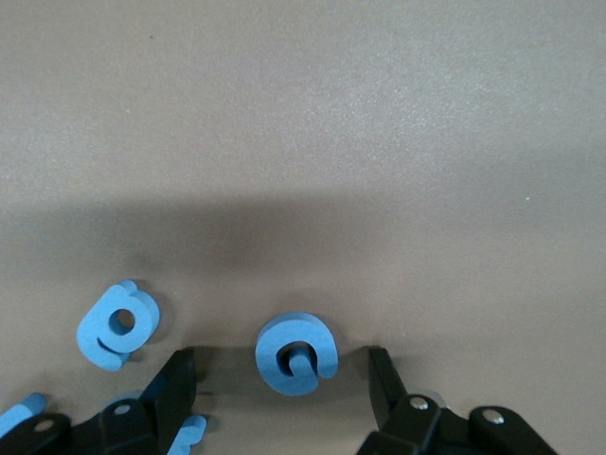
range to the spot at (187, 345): 148 millimetres
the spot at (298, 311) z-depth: 145 millimetres
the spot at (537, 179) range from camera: 137 millimetres
